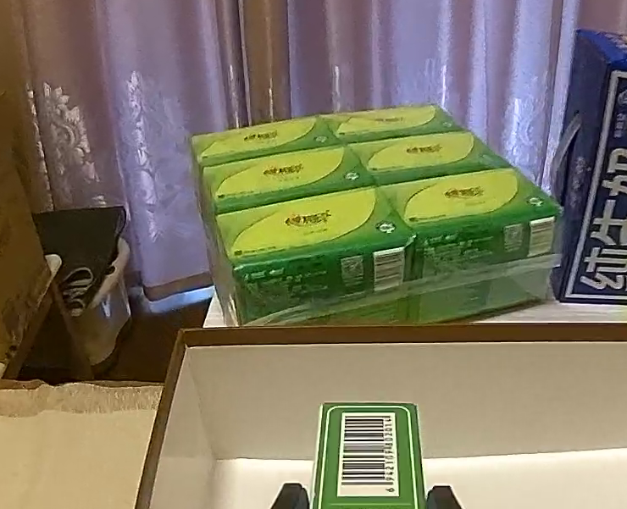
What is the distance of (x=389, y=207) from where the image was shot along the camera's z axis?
48.7cm

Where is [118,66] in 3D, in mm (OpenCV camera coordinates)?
(-476, -466, 1447)

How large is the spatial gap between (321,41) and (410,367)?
45.83 inches

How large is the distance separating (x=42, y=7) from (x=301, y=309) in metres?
1.278

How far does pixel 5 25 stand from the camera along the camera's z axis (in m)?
1.373

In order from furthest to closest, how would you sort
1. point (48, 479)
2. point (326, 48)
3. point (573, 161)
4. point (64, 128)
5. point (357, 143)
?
point (64, 128), point (326, 48), point (48, 479), point (357, 143), point (573, 161)

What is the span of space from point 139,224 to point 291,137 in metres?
1.164

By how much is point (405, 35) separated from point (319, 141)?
0.913 m

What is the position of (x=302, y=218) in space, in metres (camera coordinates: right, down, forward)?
(-0.009, -0.028, 0.477)

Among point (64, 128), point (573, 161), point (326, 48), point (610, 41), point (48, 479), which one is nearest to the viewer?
point (610, 41)

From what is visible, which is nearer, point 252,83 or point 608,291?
point 608,291

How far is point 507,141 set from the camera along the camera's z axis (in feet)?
4.845

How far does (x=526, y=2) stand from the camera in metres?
1.276

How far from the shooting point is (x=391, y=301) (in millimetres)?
476

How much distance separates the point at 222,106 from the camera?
1512mm

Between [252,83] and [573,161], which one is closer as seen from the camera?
[573,161]

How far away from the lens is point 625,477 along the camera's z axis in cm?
37.6

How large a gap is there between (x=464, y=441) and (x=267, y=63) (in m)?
1.126

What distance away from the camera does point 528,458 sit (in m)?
0.397

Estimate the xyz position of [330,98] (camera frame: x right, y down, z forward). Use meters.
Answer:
(0.034, -0.367, 1.455)

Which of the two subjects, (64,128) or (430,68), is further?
(64,128)

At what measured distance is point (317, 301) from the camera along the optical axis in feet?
1.488
